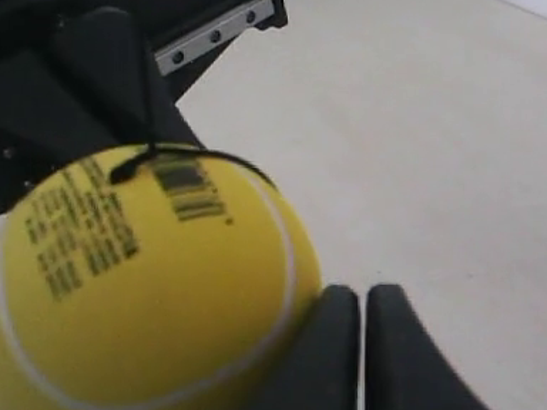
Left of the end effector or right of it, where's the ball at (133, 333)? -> left
